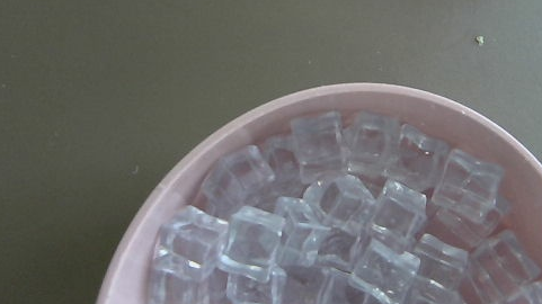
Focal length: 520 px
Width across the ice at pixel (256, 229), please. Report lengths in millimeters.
~22 millimeters
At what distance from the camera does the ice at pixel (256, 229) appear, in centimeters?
~22.7 centimeters
